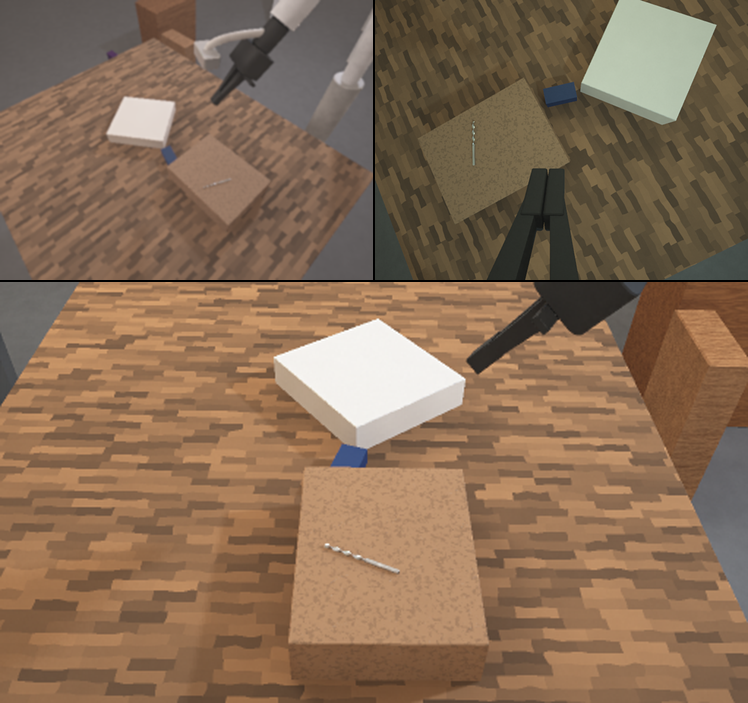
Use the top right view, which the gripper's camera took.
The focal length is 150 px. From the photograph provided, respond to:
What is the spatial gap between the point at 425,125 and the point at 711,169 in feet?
1.658

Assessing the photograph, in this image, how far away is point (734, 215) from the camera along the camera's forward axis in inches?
9.18

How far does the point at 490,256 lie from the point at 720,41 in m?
0.533

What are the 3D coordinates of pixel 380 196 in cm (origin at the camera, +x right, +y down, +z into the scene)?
(-154.3, 48.3, 128.6)

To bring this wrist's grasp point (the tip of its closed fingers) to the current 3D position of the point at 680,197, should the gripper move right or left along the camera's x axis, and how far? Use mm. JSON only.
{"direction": "right", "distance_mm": 199}

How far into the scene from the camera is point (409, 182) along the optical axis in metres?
0.281

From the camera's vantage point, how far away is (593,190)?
25.3cm

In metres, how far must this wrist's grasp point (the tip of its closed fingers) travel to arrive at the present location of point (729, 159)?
0.312

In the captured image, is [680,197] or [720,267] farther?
[720,267]

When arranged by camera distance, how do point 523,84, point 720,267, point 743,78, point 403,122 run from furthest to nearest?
point 720,267
point 403,122
point 743,78
point 523,84

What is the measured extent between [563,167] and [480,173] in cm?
12.7

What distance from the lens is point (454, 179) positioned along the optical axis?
223 millimetres

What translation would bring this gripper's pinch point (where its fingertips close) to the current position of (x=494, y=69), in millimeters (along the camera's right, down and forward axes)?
(-118, -155, 189)

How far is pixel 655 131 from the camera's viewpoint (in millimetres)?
252

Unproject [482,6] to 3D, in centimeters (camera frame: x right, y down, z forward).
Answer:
(-15.6, -26.1, 29.6)

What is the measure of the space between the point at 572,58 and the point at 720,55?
0.247 metres

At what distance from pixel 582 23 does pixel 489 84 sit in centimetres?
20.4

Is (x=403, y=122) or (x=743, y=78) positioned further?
(x=403, y=122)

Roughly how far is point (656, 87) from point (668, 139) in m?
0.088

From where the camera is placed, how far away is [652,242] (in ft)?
0.787

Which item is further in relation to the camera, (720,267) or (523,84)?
(720,267)

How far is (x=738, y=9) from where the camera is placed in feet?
0.839

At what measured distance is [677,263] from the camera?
23.5 centimetres

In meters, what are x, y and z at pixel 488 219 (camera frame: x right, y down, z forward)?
(-0.127, 0.138, 0.264)

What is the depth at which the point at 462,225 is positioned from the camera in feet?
0.875

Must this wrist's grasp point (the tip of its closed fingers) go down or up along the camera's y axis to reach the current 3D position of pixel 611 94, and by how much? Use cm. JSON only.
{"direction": "up", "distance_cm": 9.1}

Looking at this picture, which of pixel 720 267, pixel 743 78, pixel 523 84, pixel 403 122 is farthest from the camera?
pixel 720 267
